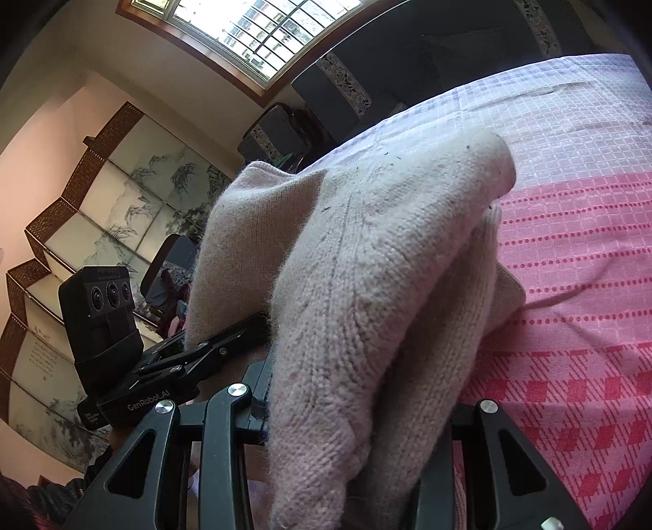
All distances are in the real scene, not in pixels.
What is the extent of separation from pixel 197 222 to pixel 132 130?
1090 millimetres

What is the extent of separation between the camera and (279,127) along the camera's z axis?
1372 millimetres

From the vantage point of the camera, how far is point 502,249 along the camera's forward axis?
0.452 ft

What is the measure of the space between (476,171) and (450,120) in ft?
0.963

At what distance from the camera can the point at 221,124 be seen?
1.638 m

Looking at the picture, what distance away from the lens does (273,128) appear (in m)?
1.398

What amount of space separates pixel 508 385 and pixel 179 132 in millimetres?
2406

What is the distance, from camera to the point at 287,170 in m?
1.216

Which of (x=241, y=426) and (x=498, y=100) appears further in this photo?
(x=498, y=100)

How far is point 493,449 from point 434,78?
1.192 metres

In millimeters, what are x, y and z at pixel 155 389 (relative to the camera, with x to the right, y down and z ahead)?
(-89, 59, 101)

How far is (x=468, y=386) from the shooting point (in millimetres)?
112

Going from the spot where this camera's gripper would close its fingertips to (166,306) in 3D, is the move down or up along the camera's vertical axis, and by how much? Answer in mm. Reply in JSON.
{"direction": "down", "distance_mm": 157}

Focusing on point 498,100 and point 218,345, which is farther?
point 498,100

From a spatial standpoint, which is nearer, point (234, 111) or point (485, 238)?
point (485, 238)

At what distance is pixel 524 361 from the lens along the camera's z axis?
3.75 inches

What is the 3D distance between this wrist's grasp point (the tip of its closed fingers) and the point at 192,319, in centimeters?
8.2

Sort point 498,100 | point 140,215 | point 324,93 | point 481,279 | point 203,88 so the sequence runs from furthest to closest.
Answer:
1. point 140,215
2. point 203,88
3. point 324,93
4. point 498,100
5. point 481,279

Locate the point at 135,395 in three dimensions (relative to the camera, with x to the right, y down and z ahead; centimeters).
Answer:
(-9.6, 6.0, 9.0)

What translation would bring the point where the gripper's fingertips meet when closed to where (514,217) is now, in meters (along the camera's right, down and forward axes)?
(0.136, -0.079, 0.010)

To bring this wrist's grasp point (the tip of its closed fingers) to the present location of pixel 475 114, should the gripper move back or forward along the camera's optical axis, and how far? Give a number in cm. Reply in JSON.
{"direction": "forward", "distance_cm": 10.0}

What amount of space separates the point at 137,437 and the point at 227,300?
94 millimetres

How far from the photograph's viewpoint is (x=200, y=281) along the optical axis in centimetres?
13.4

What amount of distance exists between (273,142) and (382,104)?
794 mm

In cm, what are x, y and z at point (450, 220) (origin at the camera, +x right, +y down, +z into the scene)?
(3.3, -1.5, 5.9)

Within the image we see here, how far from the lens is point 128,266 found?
1.550 meters

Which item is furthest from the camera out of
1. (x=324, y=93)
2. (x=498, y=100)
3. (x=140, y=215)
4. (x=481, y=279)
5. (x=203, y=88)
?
(x=140, y=215)
